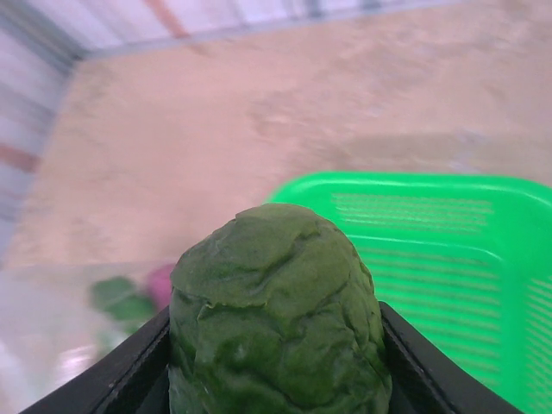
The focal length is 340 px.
Tell me the distance from the camera to the surface at <28, 231>.
Answer: Around 60.3 cm.
The surface at <112, 329> is how far from the camera?
Answer: Looks like 47.0 cm.
Check: the surface at <250, 350> nearer than 10 cm to camera?
Answer: yes
What distance separates the surface at <89, 21> from the camera?
Answer: Approximately 65.4 cm.
The surface at <82, 233> vs the surface at <73, 95>, which is nearer the lens?
Answer: The surface at <82, 233> sits closer.
How far away from the viewer does the surface at <528, 15> sit?
Answer: Roughly 38.9 cm from the viewpoint.
Work out how far the surface at <28, 231> is from the surface at <82, 233>.
Answer: Around 13.8 cm.
I'd like to know the distance between the surface at <250, 350> and the surface at <528, 15>.
Answer: My estimate is 50.3 cm.
